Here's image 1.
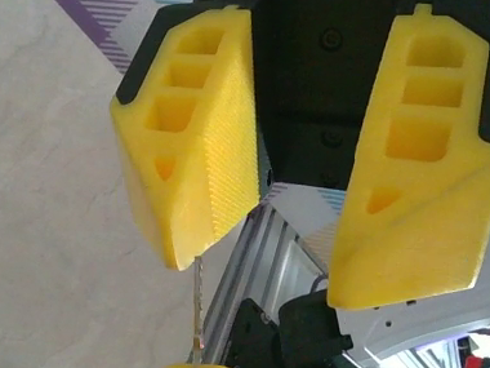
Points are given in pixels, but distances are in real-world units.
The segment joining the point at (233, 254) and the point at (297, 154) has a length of 51.8 cm.
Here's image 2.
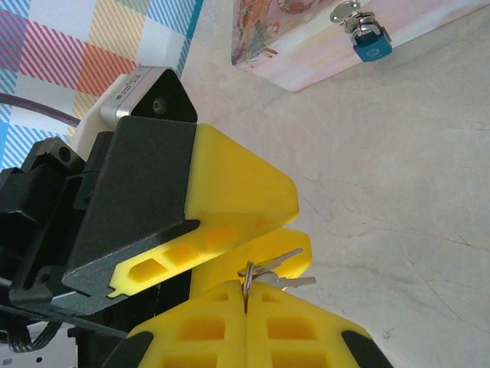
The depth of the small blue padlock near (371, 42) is 23.8 cm.
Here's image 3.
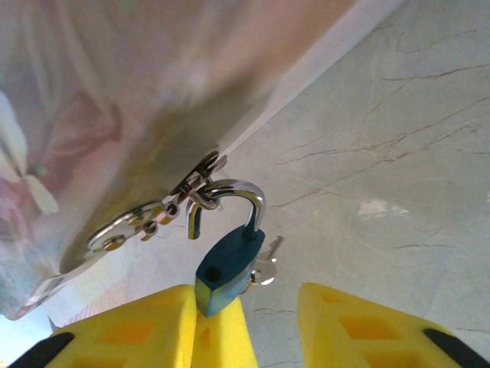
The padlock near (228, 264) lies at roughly 9.8 cm from the camera.
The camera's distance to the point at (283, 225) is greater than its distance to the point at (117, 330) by 6.9 cm.
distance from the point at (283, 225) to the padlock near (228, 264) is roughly 4.7 cm
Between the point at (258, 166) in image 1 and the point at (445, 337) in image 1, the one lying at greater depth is the point at (445, 337) in image 1.
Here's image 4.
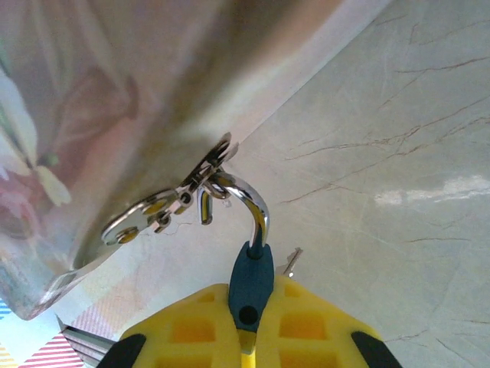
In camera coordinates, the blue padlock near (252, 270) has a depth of 8.5 cm.
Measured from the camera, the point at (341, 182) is 11.6 cm away.
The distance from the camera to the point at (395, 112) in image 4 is 9.5 cm.
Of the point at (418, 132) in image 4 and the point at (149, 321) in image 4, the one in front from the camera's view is the point at (149, 321) in image 4.
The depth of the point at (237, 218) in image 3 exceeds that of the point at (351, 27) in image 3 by 6.7 cm.
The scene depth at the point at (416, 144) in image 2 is 23.9 cm.
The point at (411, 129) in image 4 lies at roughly 9.5 cm from the camera.
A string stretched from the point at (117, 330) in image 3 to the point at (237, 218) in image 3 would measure 8.9 cm.
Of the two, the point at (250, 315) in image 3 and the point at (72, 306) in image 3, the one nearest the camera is the point at (250, 315) in image 3.
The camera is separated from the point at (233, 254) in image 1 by 67.2 cm.
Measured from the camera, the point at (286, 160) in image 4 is 12.5 cm away.
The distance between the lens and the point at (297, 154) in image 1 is 16.5 cm.
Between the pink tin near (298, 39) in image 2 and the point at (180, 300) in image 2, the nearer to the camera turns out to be the point at (180, 300) in image 2.
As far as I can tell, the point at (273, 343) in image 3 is 18.5 cm from the camera.
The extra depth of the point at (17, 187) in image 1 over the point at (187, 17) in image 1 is 32.7 cm.
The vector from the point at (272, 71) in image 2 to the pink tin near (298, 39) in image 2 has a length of 5.5 cm.
